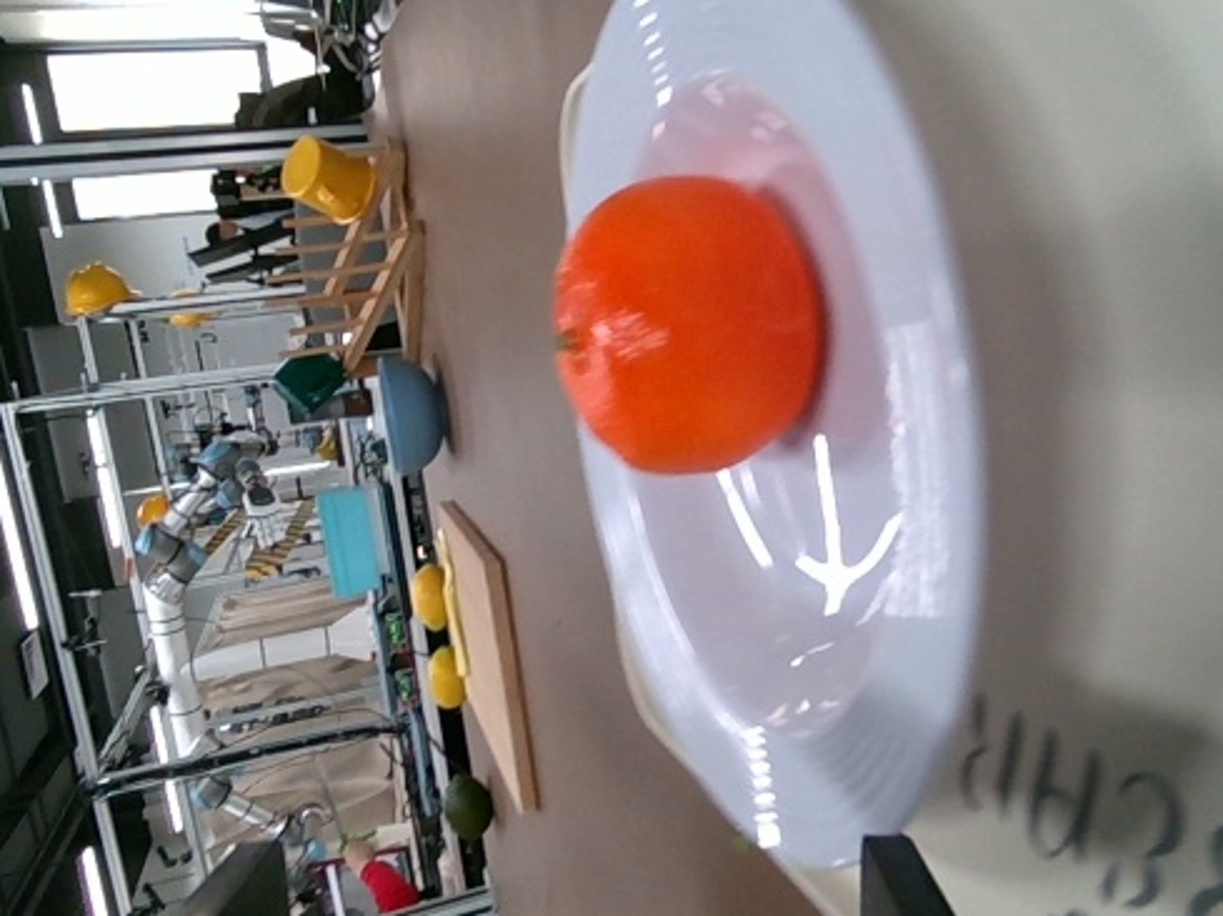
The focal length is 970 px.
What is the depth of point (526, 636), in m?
0.80
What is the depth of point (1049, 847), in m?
0.20
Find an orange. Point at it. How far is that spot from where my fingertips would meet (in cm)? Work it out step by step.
Where the fingertips would meet: pixel (577, 849), depth ~ 16.4 cm
Orange: pixel (689, 324), depth ~ 22.4 cm
Forward = object depth - fingertip depth = 22.4 - 16.4 = 6.0 cm
Right of the fingertips ~ 2.2 cm
Down from the fingertips ~ -10.0 cm
Total distance = sqrt(forward**2 + right**2 + down**2) = sqrt(6.0**2 + 2.2**2 + (-10.0)**2) = 11.9 cm
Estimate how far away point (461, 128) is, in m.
0.69
